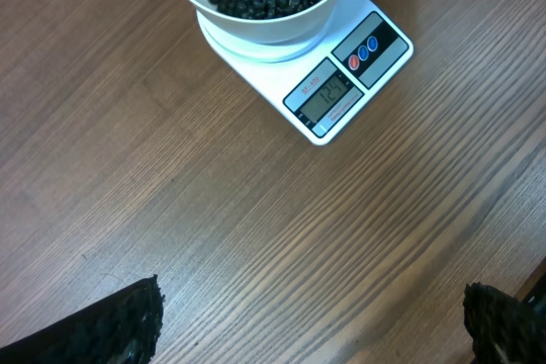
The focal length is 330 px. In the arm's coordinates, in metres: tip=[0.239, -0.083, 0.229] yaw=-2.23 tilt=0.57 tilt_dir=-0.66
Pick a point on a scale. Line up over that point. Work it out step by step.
Scale: at (319, 74)
Where the gripper would land: (320, 243)
Error right in the image: about -0.004 m
Error up in the image: about 0.170 m
Image right, in the arm's axes = (cos(yaw), sin(yaw)) = (cos(-2.23), sin(-2.23)) = (-0.612, -0.790)
Image up, in the arm's axes = (-sin(yaw), cos(yaw)) = (0.790, -0.612)
Move = error right * image right + error up * image up = -0.004 * (-0.612, -0.790) + 0.170 * (0.790, -0.612) = (0.137, -0.101) m
Goal = tip + move = (0.239, -0.083) + (0.137, -0.101) = (0.376, -0.184) m
Length of the move = sqrt(0.137^2 + (-0.101)^2) = 0.170 m
Lined up already (within 0.02 m)? 0.170 >= 0.02, so no
